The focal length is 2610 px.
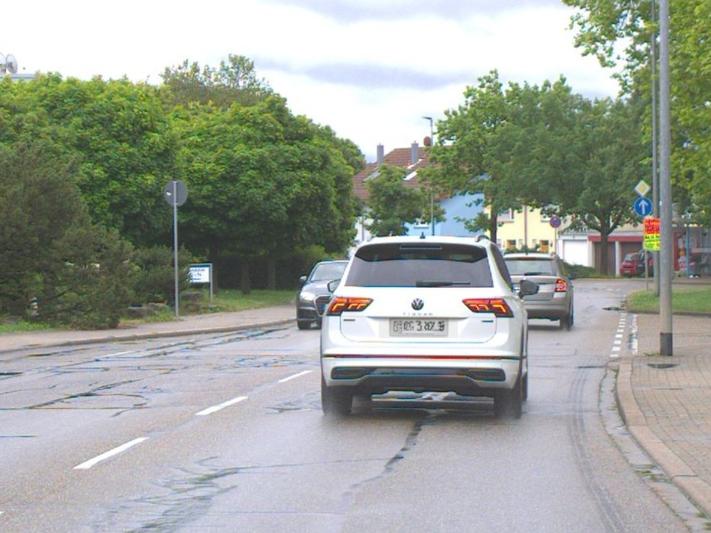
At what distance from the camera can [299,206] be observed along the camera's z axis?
72782 millimetres

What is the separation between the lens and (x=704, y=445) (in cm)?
2030

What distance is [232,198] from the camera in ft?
237

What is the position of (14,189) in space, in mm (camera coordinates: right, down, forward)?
(-6687, -1493, 50909)

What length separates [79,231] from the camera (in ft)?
170

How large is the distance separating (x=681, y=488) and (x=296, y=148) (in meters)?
56.7

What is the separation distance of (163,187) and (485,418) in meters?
42.0

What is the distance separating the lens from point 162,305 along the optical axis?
5563cm

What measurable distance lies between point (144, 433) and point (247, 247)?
182 feet

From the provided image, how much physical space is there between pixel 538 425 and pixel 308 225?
52.1 metres

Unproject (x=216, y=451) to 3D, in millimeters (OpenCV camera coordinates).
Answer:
(-1041, 1371, 19506)

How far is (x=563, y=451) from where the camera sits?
1978 cm

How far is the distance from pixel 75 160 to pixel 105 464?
111 feet

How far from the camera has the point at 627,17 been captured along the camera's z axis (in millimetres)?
73470

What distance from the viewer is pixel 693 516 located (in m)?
15.2

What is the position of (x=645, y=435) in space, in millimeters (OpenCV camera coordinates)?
(2386, 1382, 21650)

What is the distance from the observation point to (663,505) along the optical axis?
15625mm
